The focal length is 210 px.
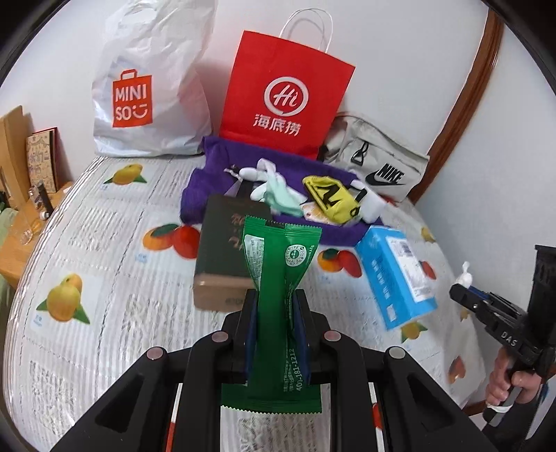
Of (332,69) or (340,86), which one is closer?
(332,69)

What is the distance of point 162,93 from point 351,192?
1.230 feet

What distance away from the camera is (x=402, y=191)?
528 millimetres

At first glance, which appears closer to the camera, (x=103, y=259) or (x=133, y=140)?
(x=103, y=259)

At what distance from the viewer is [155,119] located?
26.7 centimetres

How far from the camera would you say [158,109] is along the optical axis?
10.06 inches

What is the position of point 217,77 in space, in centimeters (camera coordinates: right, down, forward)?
(-13.3, -37.9, 37.4)

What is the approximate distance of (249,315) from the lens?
91 mm

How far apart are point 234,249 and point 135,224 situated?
6.43 inches

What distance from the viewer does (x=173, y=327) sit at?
0.19m

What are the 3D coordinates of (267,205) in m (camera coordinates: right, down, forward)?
(-0.009, -0.043, 0.256)

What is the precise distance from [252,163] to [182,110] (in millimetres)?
177

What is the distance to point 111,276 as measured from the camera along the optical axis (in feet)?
0.63

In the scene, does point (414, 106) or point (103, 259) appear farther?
point (414, 106)

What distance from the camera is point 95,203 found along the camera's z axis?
24.2 cm

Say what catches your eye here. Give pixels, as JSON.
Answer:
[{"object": "green snack packet", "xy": [278, 274]}]

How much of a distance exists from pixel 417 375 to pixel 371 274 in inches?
10.97

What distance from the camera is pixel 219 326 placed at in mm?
206
